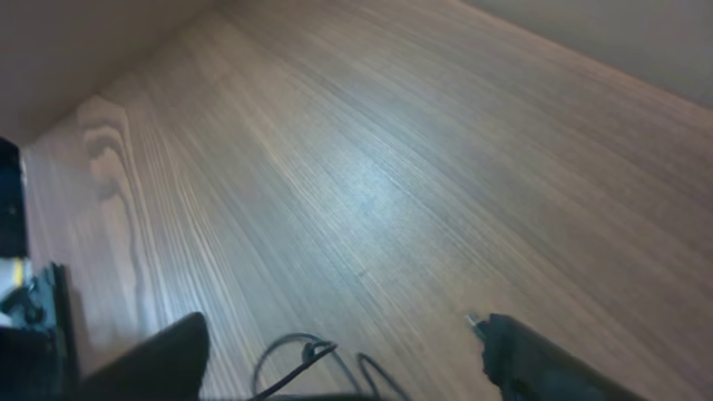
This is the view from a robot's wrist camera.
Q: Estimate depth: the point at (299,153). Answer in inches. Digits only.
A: 20.1
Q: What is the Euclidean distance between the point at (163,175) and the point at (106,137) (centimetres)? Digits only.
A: 21.3
